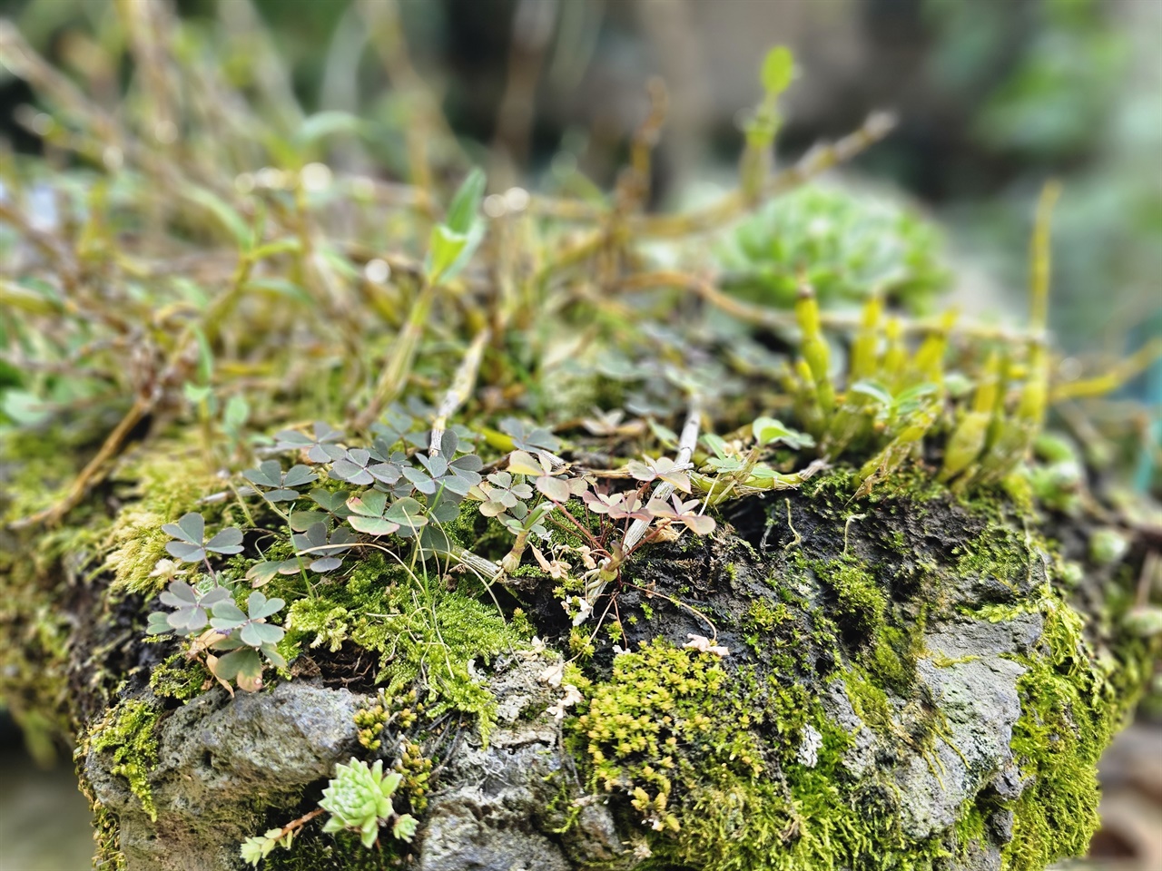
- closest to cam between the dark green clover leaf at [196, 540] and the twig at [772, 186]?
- The dark green clover leaf.
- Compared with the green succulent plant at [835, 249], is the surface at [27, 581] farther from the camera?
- No.
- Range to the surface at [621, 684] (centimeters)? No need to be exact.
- Roughly 19 cm.
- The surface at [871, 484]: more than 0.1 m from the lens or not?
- Yes.
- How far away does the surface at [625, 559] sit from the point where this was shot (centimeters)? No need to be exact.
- Roughly 21 cm.
